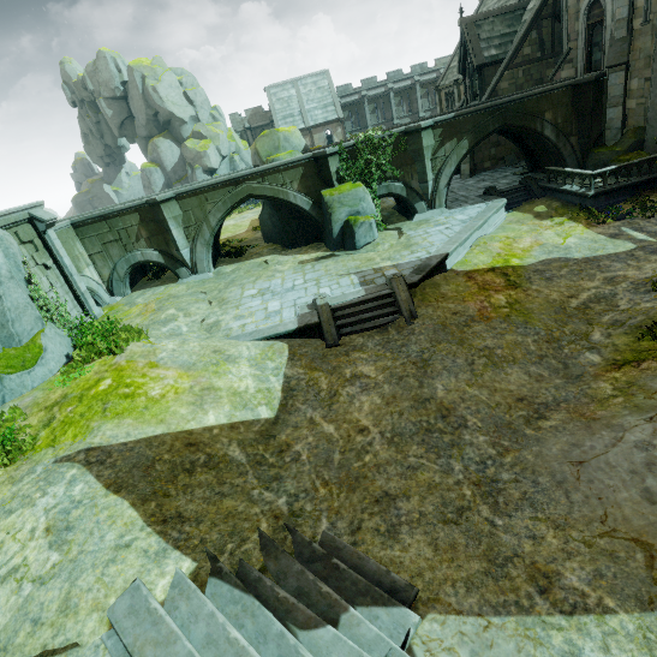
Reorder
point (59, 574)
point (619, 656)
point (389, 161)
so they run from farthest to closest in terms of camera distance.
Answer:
1. point (389, 161)
2. point (59, 574)
3. point (619, 656)

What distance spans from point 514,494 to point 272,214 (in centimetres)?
1987

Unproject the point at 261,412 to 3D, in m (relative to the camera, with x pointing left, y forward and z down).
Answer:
(1.91, 11.08, 2.36)

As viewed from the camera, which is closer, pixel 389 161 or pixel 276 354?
pixel 276 354

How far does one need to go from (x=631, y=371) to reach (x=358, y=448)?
7.13m

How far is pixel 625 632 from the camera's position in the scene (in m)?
5.27

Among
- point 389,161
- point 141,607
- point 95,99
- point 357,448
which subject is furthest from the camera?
point 95,99

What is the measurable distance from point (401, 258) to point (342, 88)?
47.9 m

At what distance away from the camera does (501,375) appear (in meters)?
11.0

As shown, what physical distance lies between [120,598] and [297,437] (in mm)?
4764

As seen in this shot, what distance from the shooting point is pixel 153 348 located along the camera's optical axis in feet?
43.8

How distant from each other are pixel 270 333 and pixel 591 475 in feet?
32.9

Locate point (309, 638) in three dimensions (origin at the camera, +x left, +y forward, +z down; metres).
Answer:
(0.28, 5.88, 4.54)

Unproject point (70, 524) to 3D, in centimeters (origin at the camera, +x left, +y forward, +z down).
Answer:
(506, 777, 381)

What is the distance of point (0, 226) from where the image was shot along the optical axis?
51.0 ft

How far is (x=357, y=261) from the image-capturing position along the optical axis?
1852 centimetres

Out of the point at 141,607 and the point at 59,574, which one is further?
the point at 59,574

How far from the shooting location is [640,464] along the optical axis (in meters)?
7.25

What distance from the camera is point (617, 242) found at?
16.2m

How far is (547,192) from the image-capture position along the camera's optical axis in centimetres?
2198

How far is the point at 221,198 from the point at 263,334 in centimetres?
1056

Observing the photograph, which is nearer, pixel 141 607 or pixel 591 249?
pixel 141 607

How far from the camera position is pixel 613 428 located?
828cm
